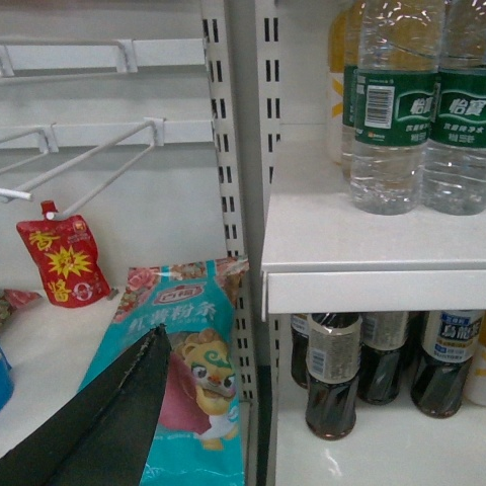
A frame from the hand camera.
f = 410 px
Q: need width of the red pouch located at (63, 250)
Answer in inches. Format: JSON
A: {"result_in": 3.6}
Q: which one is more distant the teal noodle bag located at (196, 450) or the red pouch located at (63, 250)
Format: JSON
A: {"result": "red pouch"}
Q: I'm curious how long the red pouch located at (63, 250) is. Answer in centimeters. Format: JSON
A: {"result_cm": 14.4}
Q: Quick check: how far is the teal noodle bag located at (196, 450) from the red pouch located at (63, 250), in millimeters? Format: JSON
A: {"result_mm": 390}
